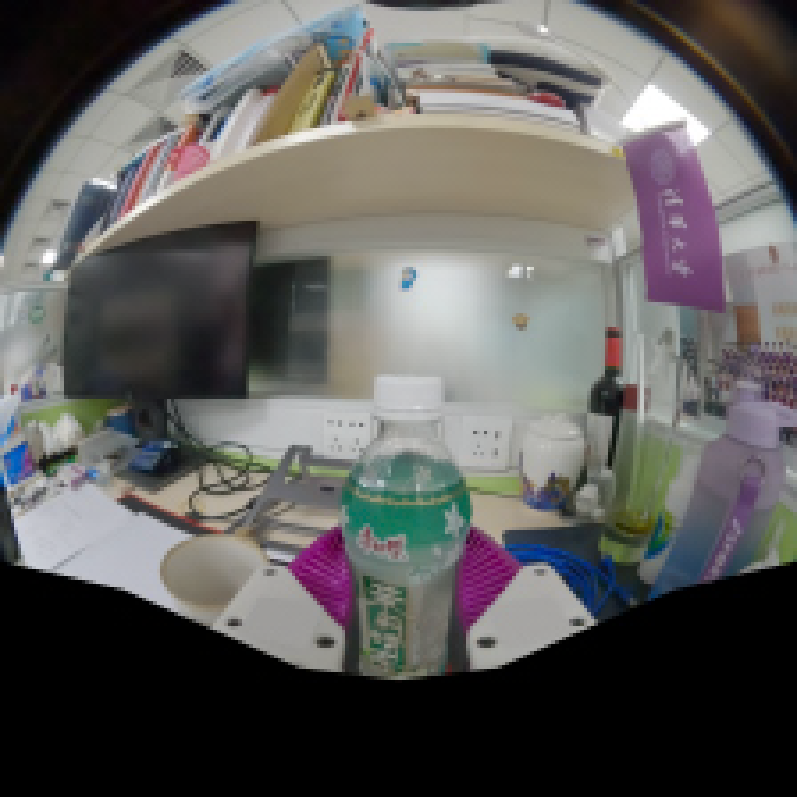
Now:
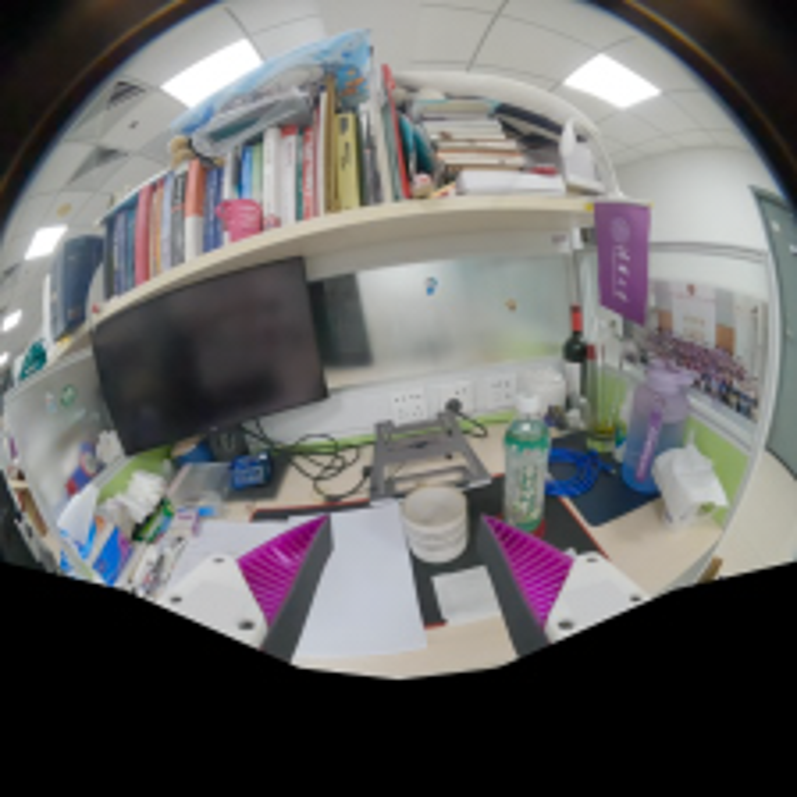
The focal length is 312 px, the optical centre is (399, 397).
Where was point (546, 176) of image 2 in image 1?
[547, 104]
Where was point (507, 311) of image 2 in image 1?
[514, 330]
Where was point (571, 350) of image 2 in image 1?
[600, 397]
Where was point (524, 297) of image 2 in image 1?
[541, 313]
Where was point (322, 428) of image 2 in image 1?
[243, 437]
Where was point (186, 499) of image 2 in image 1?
[90, 458]
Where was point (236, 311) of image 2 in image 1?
[177, 270]
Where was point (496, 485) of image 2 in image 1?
hidden
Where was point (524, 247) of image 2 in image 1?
[546, 244]
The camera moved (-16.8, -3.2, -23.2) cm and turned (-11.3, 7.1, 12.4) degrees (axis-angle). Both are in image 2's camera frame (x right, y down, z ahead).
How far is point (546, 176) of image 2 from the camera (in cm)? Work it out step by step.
Match in image 1: (547, 104)
Lens distortion: too large to triangulate
Estimated depth ≈ 36.6 cm
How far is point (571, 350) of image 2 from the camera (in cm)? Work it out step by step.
Match in image 1: (600, 397)
Lens distortion: too large to triangulate
Estimated depth ≈ 65.5 cm
